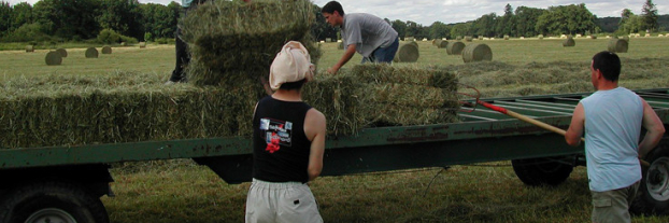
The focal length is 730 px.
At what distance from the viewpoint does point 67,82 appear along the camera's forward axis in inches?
244

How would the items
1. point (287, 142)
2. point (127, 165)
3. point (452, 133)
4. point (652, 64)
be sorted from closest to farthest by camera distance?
point (287, 142) < point (452, 133) < point (127, 165) < point (652, 64)

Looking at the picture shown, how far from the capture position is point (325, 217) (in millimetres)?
6434

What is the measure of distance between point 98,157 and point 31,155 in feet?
1.30

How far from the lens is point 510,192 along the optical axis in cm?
737

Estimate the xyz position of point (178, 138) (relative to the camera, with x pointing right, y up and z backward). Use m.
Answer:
(-1.06, -0.18, -4.95)

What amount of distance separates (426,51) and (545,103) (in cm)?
3256

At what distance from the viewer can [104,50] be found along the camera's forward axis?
45986 mm

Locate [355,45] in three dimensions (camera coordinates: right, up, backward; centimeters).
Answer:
(21, 65, -728)

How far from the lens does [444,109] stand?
223 inches

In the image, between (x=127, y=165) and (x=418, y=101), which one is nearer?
(x=418, y=101)

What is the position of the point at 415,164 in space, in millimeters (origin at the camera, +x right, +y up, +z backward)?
(614, -398, -5507)

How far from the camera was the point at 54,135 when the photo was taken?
15.5 feet

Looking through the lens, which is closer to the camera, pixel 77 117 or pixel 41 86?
pixel 77 117

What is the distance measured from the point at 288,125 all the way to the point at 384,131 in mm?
1720

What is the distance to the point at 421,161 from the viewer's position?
5.52m

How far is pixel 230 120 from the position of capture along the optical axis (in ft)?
16.5

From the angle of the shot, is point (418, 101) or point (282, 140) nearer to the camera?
point (282, 140)

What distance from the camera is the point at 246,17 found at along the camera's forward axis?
522 centimetres

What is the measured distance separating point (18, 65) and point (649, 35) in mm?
68378

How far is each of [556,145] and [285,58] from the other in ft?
10.7

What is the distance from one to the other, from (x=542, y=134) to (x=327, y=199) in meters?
2.23

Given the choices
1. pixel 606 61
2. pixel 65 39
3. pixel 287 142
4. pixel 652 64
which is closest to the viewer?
pixel 287 142
